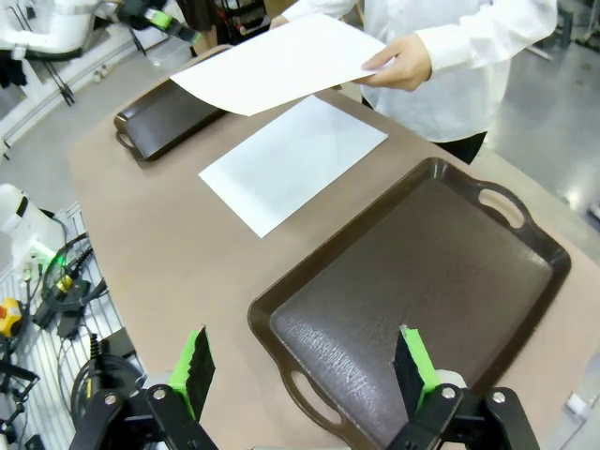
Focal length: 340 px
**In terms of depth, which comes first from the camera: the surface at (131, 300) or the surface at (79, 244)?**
the surface at (131, 300)

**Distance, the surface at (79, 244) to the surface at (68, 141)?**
about 2554 mm

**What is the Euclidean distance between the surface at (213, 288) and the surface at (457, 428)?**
about 437 mm

